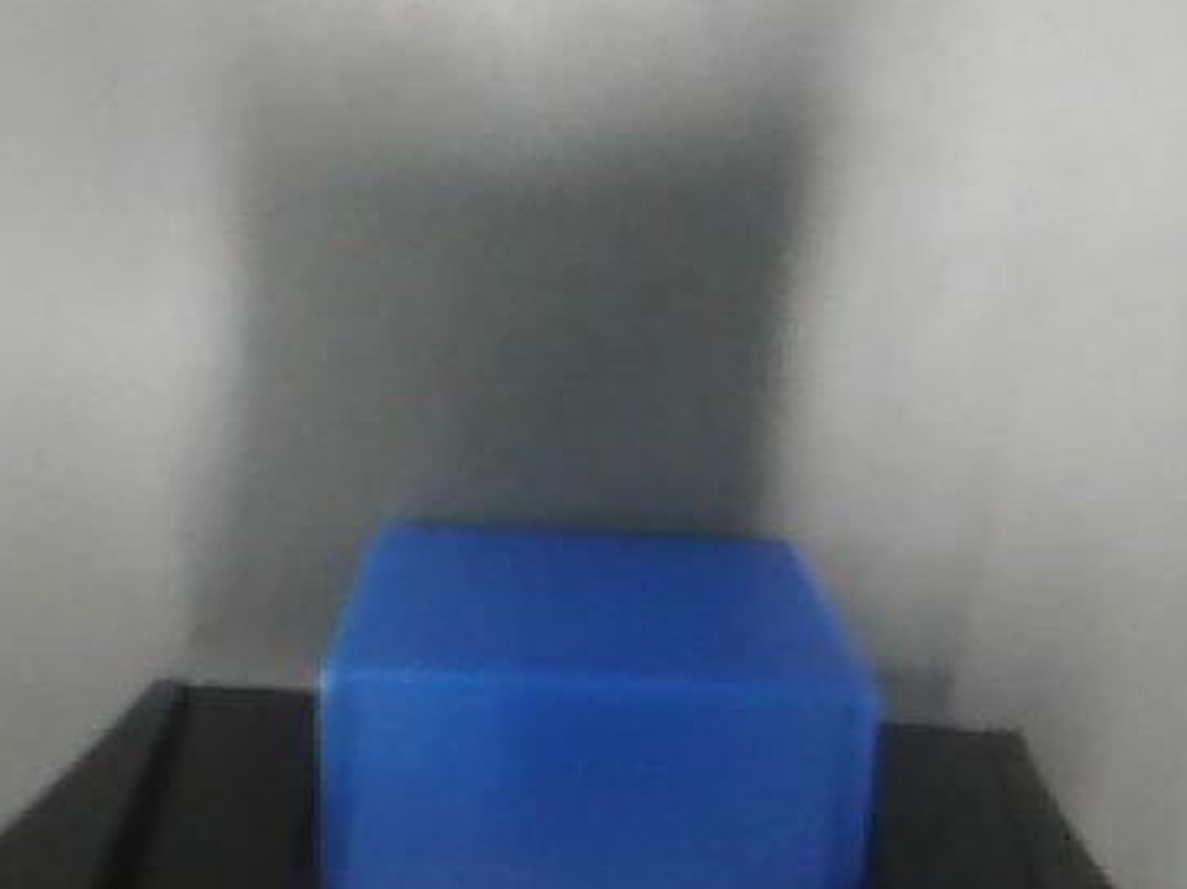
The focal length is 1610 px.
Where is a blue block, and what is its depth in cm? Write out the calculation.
Pixel: (600, 740)
Endpoints: (323, 843), (863, 860)
Apparent size = sqrt((863 - 323)^2 + (860 - 843)^2) = 540 px
Actual size: about 3.5 cm
Distance from the camera = focal length * actual size / apparent size = 1610 * 3.5 / 540 = 10.4 cm
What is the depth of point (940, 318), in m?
0.133
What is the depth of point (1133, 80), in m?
0.129
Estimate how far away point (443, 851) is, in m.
0.105
